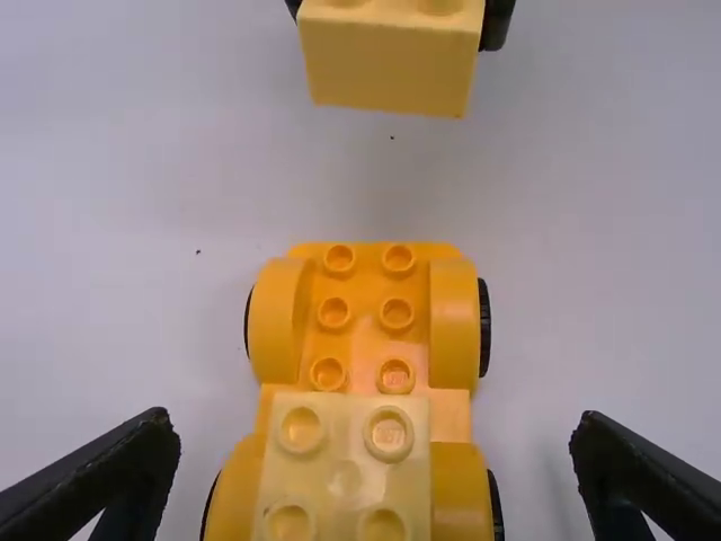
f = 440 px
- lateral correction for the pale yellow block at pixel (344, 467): 0.5 cm left
